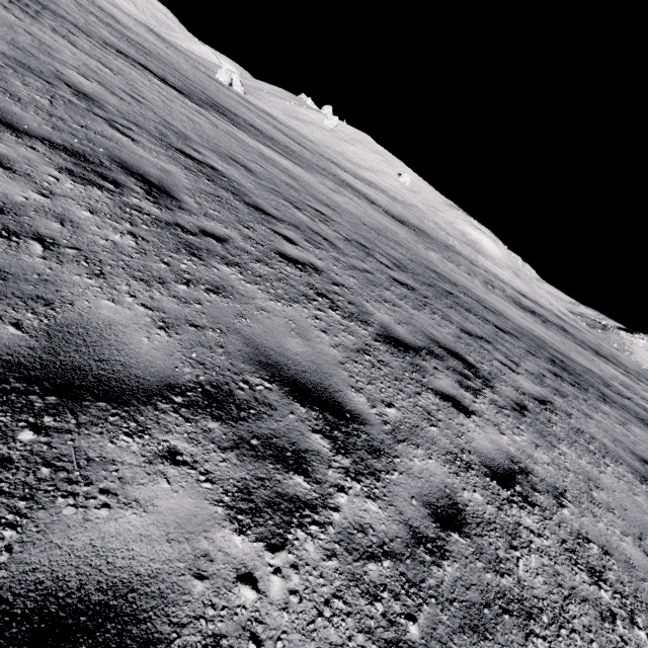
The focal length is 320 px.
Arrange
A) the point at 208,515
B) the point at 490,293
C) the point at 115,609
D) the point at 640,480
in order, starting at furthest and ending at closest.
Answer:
the point at 490,293, the point at 640,480, the point at 208,515, the point at 115,609

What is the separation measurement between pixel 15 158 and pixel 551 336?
920 inches

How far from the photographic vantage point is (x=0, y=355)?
5.44 ft

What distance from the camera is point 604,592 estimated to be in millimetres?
2803

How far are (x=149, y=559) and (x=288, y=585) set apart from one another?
646 millimetres

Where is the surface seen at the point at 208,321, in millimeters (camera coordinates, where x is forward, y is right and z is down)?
(2859, -1023, -22)

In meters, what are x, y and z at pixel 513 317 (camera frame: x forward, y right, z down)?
(16.80, 9.84, -0.34)

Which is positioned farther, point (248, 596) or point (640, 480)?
point (640, 480)

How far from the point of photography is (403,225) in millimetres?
28875

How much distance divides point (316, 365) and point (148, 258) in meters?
1.93

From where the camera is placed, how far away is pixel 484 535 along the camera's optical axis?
2.57 meters

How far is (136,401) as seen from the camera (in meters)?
1.87

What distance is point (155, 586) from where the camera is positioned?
128cm

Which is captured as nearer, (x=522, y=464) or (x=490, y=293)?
(x=522, y=464)

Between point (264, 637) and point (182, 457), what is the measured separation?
0.88m

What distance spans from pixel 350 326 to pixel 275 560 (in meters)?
3.16

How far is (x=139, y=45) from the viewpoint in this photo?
31.8 metres

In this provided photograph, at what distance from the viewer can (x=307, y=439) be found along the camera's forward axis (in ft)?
7.77

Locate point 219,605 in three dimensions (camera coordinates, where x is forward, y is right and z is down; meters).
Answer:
(1.34, -0.43, 1.17)

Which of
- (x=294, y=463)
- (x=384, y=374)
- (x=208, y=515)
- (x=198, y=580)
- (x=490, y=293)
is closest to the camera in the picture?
(x=198, y=580)

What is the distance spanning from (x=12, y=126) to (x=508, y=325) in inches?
586

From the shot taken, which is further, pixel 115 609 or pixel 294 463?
pixel 294 463

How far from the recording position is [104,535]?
1.32 meters
